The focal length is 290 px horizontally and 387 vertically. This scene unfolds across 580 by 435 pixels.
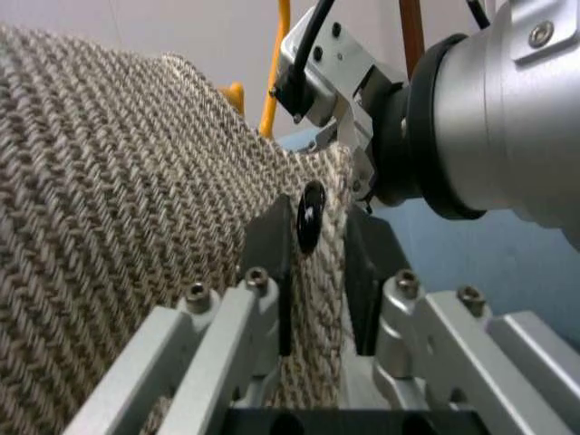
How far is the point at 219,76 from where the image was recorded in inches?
29.32

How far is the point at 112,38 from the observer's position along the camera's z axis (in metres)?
0.691

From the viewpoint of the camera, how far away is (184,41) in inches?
27.78

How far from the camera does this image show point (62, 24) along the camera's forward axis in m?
0.659

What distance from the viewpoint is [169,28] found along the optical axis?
690 mm

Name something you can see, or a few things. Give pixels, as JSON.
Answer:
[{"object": "black button", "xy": [311, 216]}]

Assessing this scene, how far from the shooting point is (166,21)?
2.249 feet
